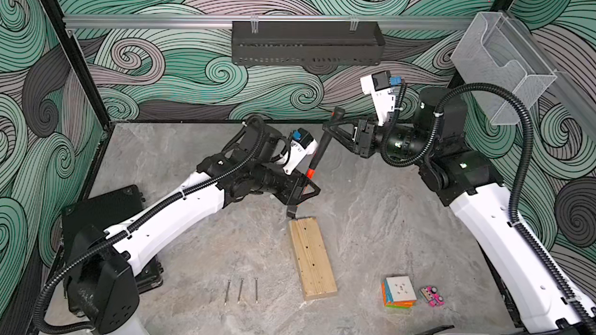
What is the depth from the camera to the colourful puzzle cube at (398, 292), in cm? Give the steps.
Edges: (398, 275), (398, 310)
Actual size ≈ 7.9 cm
Apparent size = 310 − 275 = 35 px
Focal length ≈ 350 px
Distance = focal length × actual size / apparent size = 350 × 7.9 / 35 = 79.0 cm
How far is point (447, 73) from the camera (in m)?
1.123
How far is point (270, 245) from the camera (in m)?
0.938
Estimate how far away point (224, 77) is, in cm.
114.4
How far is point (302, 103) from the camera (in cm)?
122.7
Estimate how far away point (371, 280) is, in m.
0.877
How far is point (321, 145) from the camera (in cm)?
68.0
